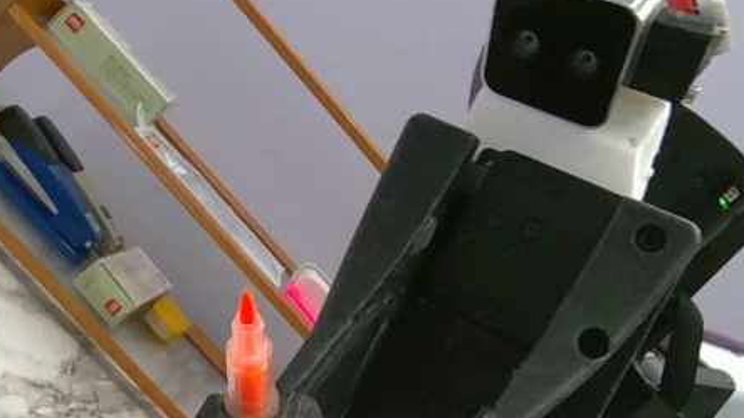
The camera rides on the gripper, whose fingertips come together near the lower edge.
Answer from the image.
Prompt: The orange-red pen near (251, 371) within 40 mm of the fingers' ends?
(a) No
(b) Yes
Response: (b)

